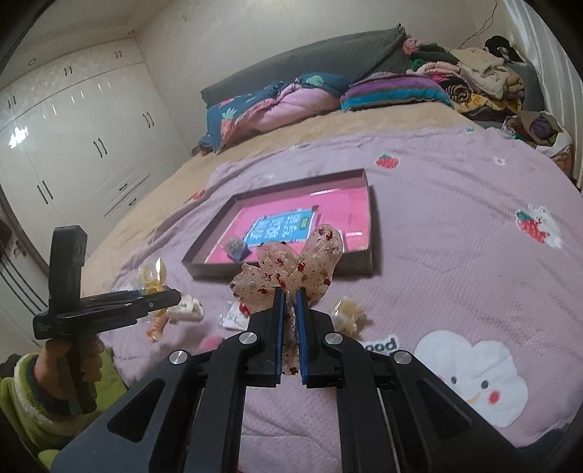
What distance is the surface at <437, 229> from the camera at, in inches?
10.1

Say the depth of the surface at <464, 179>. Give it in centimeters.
30.6

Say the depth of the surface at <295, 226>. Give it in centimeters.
37.8

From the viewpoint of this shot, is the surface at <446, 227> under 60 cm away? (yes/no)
Yes.

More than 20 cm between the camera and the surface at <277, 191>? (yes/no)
Yes.

